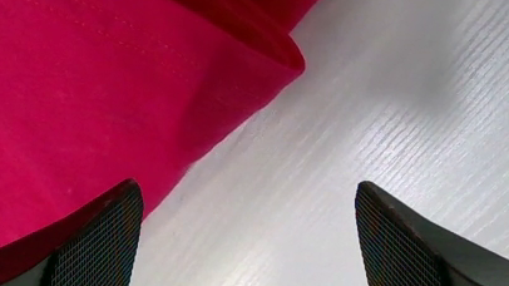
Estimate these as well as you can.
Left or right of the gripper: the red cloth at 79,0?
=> Should be left.
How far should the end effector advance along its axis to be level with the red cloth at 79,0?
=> 4.6 cm more.
